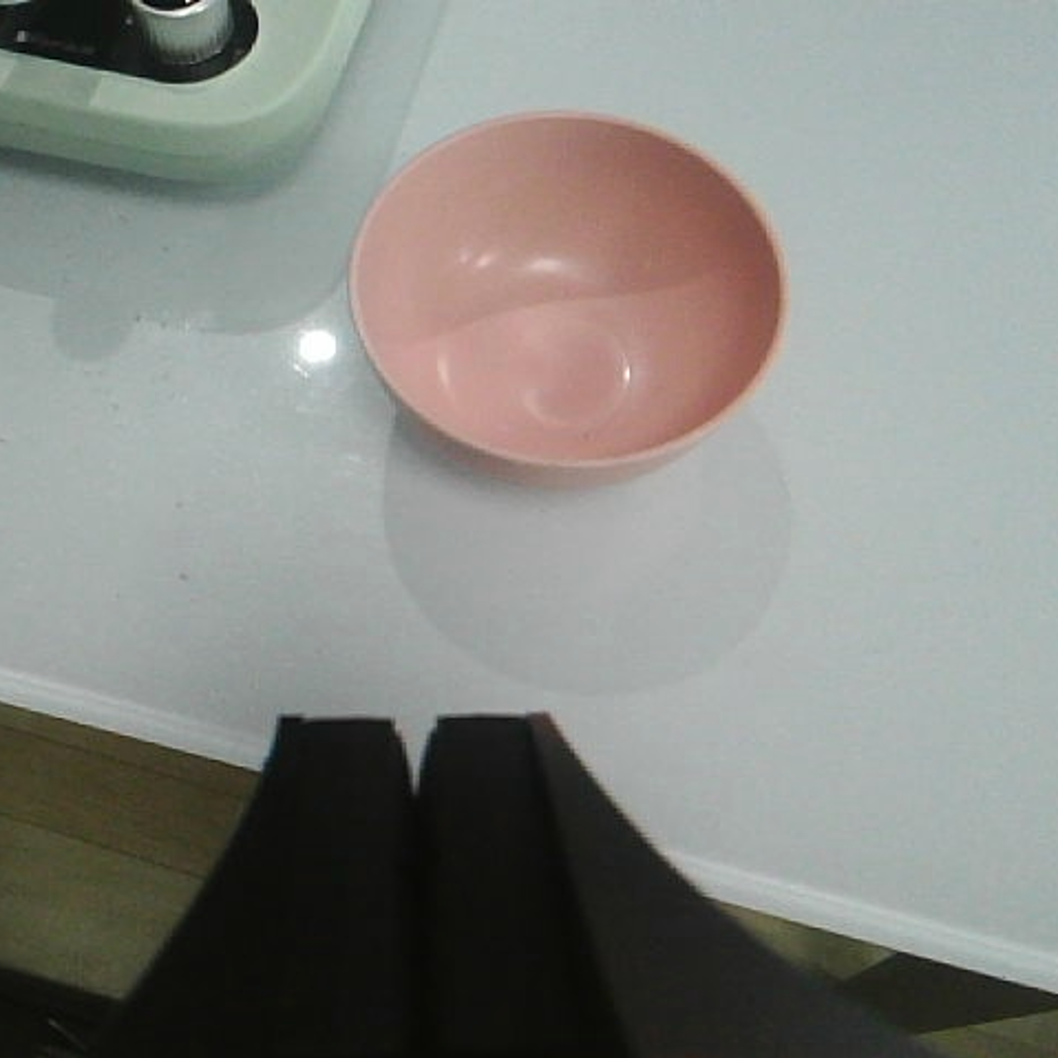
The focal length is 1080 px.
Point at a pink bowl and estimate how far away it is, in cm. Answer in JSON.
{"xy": [566, 286], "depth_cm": 38.7}
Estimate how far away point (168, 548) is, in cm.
36.3
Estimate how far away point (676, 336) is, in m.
0.366
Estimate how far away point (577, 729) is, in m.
0.333
